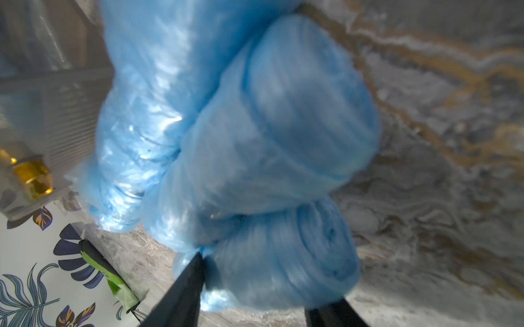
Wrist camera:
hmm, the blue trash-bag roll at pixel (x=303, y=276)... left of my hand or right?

right

